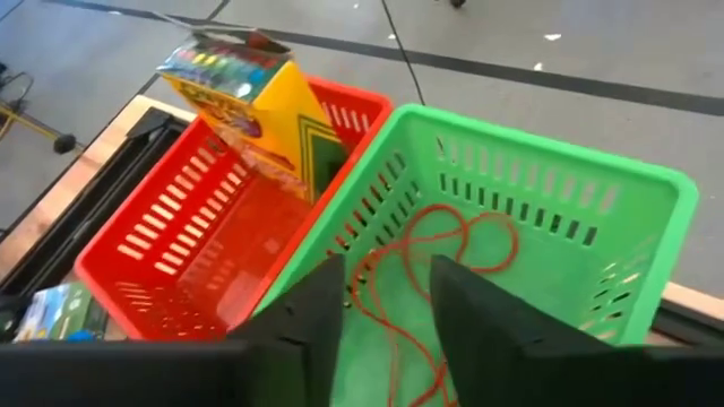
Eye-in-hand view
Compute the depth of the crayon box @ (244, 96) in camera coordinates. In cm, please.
13.9 centimeters

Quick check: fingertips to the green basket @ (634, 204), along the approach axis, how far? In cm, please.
2.3 centimeters

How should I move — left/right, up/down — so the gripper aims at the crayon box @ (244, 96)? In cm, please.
5.4 centimeters left, then 4.6 centimeters up

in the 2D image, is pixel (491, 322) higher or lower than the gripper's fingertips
lower

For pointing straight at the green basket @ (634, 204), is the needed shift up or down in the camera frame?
up

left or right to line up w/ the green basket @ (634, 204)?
right

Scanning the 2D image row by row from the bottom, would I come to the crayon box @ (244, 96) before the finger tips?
no

